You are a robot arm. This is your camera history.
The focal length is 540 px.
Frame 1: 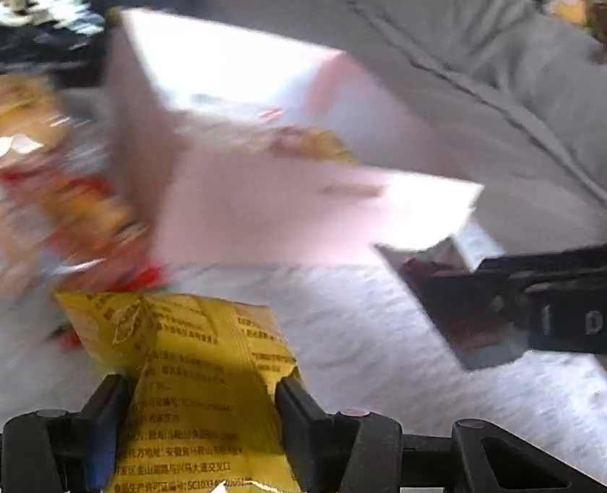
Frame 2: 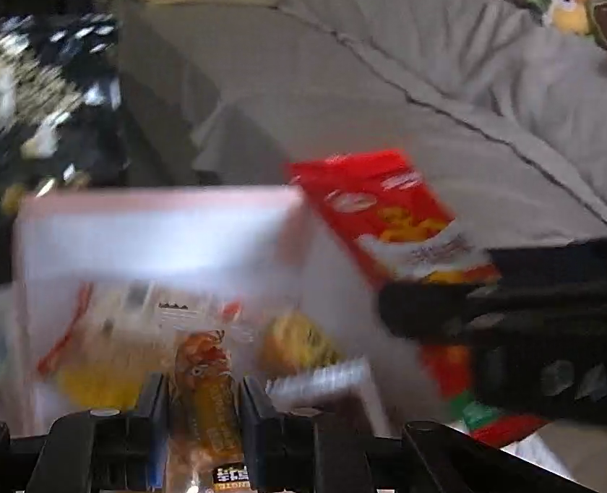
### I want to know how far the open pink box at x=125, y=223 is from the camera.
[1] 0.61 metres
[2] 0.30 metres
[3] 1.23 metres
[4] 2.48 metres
2

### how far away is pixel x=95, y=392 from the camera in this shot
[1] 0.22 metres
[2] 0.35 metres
1

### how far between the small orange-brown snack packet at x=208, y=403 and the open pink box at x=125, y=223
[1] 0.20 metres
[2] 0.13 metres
1

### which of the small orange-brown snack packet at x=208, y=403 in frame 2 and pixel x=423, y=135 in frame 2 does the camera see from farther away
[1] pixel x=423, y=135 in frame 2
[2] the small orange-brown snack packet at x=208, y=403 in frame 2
1

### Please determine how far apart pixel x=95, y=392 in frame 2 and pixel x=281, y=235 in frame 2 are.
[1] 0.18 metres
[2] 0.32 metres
1

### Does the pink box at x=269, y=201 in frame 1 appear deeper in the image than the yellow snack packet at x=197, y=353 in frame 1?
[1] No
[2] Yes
2

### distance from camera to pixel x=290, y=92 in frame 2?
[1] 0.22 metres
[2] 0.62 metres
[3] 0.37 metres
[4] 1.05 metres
4

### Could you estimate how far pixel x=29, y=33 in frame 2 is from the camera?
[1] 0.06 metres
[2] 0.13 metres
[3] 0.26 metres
3

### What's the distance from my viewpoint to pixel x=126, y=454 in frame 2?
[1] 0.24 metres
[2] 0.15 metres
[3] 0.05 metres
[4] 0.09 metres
4

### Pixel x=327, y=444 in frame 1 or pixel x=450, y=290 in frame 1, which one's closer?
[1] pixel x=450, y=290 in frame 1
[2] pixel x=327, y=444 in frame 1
2

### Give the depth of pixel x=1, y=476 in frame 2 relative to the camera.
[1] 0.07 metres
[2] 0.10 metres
1

